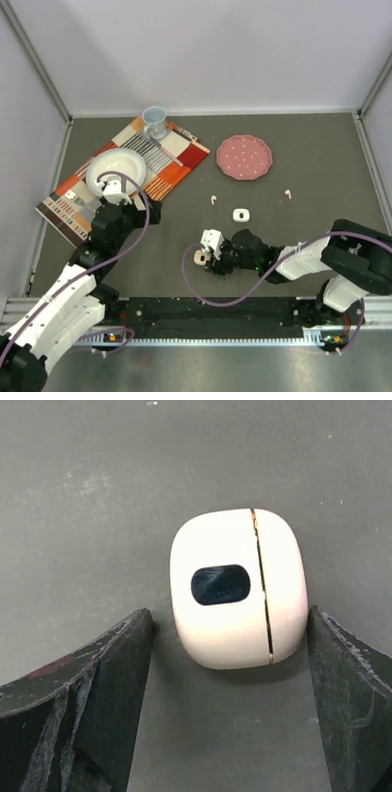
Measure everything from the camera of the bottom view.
Q: Where is the shut case @ (x=239, y=586) left-right relative to the gripper fingers, and how far? Measure in cm.
A: Right by 0.3 cm.
